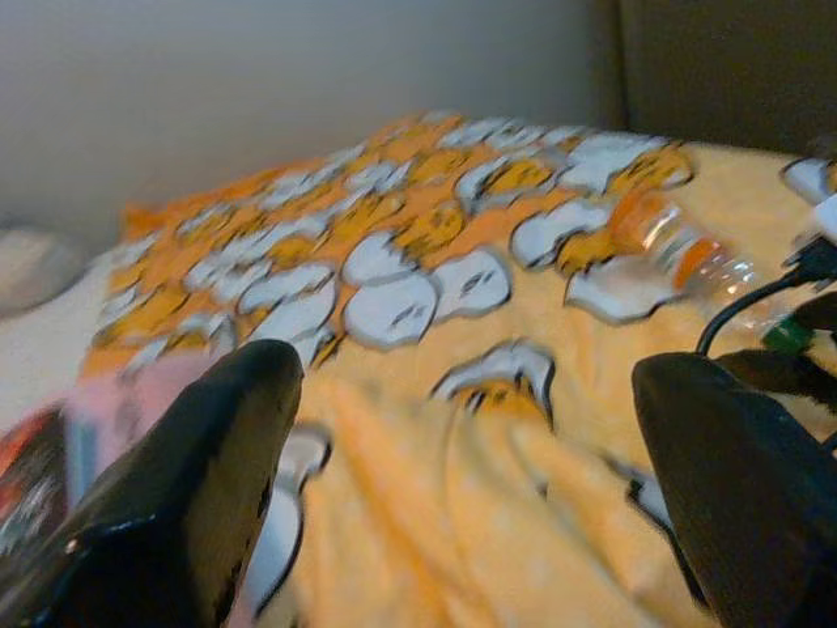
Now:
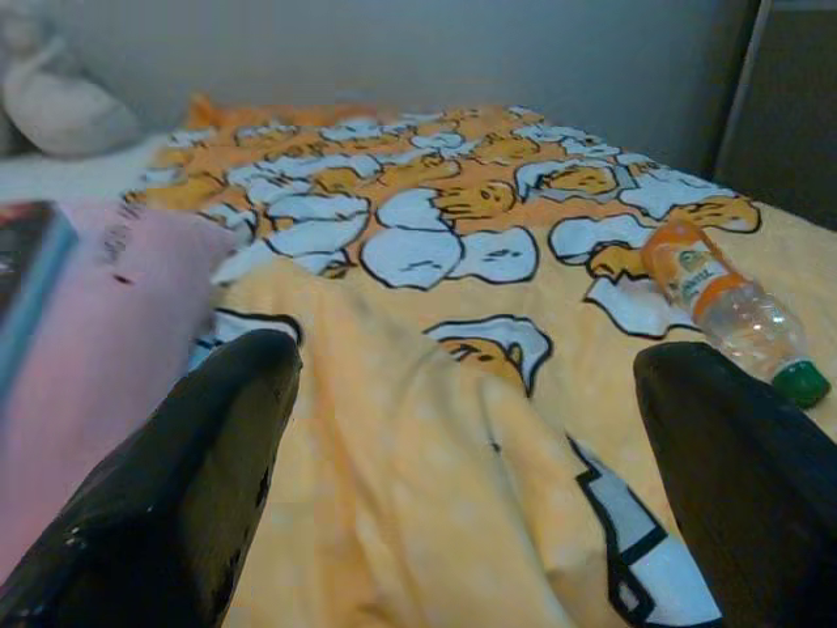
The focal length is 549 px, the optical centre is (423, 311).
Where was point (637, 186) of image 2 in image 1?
[571, 165]
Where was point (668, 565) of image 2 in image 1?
hidden
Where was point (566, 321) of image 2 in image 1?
[557, 329]
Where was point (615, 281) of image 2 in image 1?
[586, 274]
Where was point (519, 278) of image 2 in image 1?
[500, 300]
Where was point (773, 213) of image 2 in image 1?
[700, 154]
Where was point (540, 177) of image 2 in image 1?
[478, 186]
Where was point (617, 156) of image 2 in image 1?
[544, 137]
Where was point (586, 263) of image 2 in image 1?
[554, 264]
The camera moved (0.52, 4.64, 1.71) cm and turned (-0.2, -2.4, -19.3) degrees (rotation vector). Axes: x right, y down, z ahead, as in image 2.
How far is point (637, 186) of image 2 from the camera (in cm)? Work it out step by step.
In image 1: (571, 165)
Lens distortion: small
Corrected for the turn = (571, 165) rotated by (0.2, 2.4, 19.3) degrees = (637, 223)
Disparity in y = 223 - 186 = 37 px
Pixels from centre = 223 - 311 = -88 px
Depth = (focal length * move down - pixels from centre * move ahead) / disparity = (549 * 4.64 - (-88) * 1.71) / 37 = (2547.36 - (-150.48)) / 37 = 2697.84 / 37 = 72.9 cm
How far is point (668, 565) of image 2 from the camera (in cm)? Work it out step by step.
In image 1: hidden, so can't triangulate
Depth ≈ 22.8 cm
